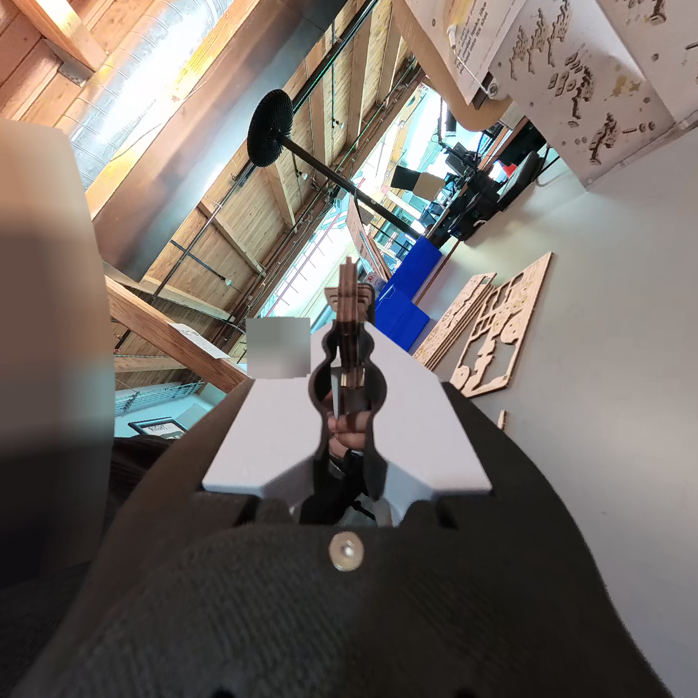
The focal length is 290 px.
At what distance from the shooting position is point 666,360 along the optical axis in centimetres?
12.7

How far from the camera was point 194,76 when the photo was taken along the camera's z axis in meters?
2.161

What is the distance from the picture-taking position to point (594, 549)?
0.357ft

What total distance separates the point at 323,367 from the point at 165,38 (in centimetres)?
260.1

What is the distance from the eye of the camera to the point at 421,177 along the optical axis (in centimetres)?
264.1

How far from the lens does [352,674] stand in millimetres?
38

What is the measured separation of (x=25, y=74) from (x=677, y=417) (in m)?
3.271

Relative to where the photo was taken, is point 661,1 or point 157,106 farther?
point 157,106

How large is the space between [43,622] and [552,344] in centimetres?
36.2

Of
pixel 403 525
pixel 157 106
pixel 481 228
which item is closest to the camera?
pixel 403 525

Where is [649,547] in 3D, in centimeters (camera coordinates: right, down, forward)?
(9.8, 6.5, 9.6)

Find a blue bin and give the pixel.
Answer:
[411,294]

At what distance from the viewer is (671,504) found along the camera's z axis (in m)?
0.097

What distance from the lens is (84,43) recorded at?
1.709m

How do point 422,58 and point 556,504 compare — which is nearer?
point 556,504

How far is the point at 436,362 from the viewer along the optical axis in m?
0.388

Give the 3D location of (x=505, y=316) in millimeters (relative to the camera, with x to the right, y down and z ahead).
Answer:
(155, -32, 290)

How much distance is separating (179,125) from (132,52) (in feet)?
2.020
